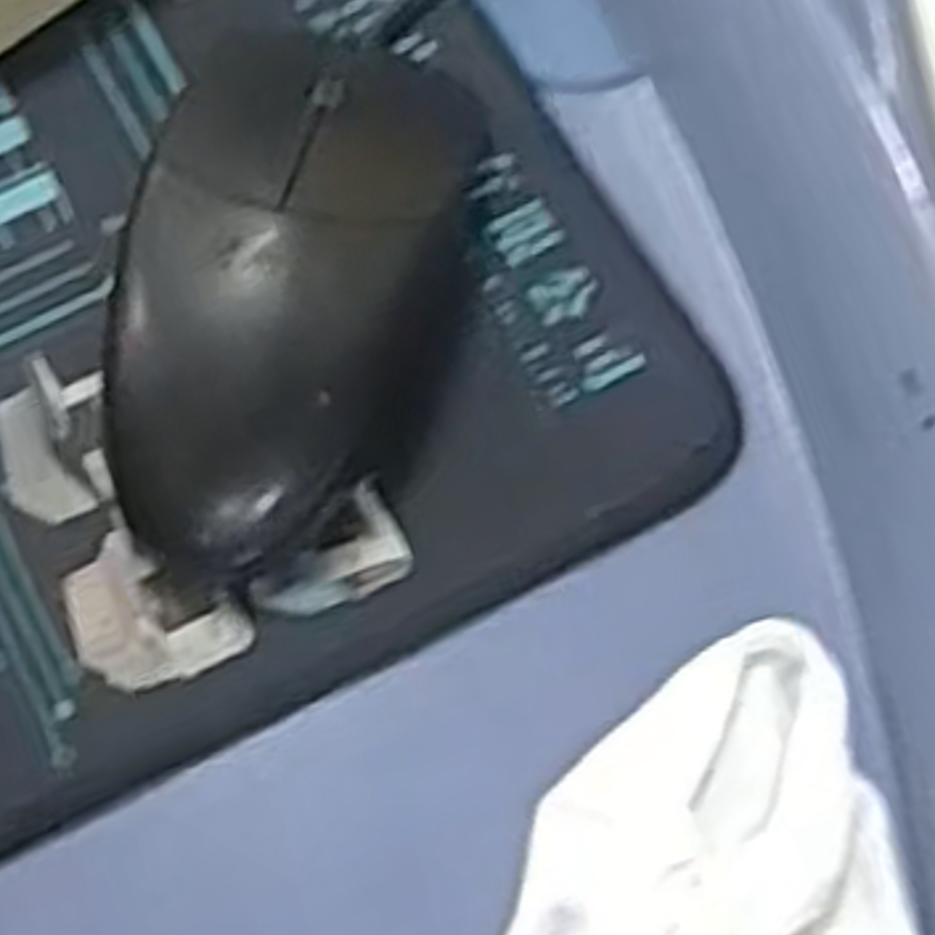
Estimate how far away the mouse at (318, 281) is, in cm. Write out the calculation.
Opposite edges: (368, 42), (184, 591)
True span ≈ 10.8 cm
Span in the image = sqrt((368 - 184)^2 + (591 - 42)^2) = 579 px
Focal length ≈ 1790 px
Distance from the camera = focal length * true span / span in the image = 1790 * 10.8 / 579 = 33.4 cm
